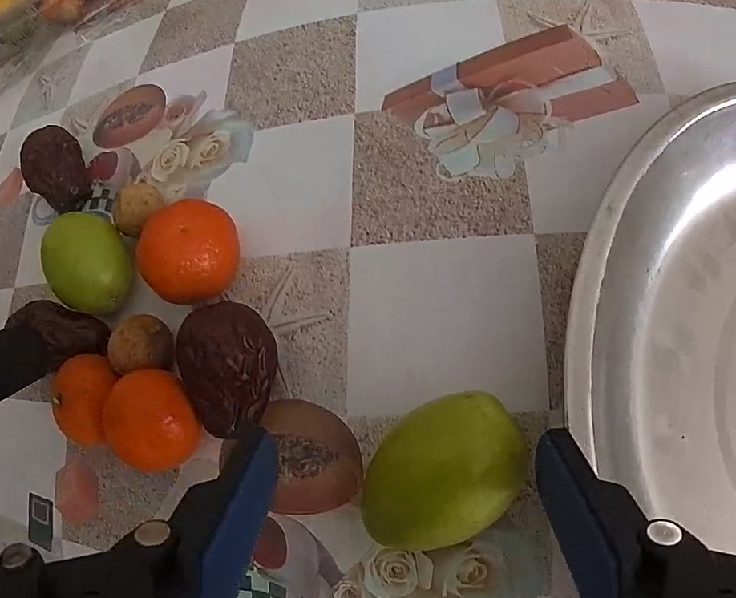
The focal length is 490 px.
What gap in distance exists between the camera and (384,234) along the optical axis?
178 mm

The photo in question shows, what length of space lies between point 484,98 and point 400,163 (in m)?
0.045

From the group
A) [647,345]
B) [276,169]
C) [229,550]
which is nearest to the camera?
[229,550]

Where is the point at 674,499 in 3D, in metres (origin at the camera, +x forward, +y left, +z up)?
(0.125, -0.097, -0.064)

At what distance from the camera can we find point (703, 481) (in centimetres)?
12.4

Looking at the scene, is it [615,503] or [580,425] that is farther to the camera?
[580,425]

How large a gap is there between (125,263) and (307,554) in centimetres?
13.1

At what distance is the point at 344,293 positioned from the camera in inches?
6.88

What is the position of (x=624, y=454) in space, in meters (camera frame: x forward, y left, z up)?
(0.127, -0.076, -0.046)

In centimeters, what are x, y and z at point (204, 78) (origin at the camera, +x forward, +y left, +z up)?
(22.8, 8.7, 11.4)

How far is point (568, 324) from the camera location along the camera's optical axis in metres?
0.122

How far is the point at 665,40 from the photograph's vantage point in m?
0.169

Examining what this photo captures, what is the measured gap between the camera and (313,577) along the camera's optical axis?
14.4 cm

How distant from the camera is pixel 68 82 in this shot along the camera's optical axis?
0.270 meters

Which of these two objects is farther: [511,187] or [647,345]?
[511,187]

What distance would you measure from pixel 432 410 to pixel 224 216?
0.340 ft

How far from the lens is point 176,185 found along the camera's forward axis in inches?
8.32

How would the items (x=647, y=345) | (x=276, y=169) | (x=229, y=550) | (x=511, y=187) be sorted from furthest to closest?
(x=276, y=169)
(x=511, y=187)
(x=647, y=345)
(x=229, y=550)

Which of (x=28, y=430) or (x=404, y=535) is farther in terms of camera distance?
(x=28, y=430)

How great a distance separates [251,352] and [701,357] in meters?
0.149

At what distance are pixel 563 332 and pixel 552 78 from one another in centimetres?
10.6

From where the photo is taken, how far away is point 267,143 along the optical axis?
0.204m

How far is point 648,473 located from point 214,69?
261mm
